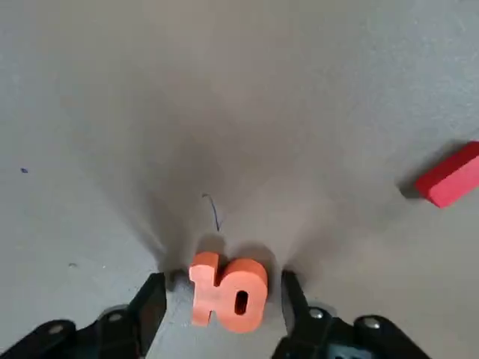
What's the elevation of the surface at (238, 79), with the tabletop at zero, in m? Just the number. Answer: 0.000
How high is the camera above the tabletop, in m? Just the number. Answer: 0.135
